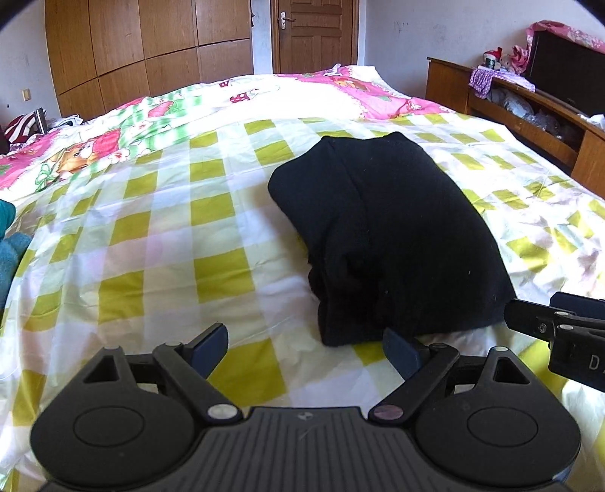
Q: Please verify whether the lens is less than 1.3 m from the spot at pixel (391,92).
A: Yes
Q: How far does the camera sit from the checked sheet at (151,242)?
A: 0.29 m from the camera.
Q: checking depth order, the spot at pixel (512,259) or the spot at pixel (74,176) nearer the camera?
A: The spot at pixel (512,259), it seems.
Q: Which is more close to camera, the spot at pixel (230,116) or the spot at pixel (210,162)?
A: The closer one is the spot at pixel (210,162).
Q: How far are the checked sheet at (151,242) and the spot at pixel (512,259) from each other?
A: Estimated: 0.40 m.
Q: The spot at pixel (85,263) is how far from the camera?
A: The spot at pixel (85,263) sits about 0.26 m away.
